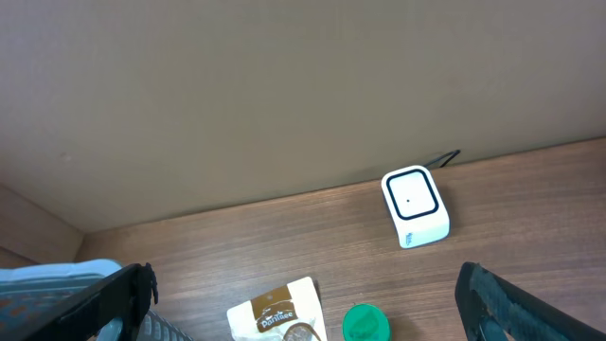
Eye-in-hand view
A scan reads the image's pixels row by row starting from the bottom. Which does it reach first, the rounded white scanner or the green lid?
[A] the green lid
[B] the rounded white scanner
A
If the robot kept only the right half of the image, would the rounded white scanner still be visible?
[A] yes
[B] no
A
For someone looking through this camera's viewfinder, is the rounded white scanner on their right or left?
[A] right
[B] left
A
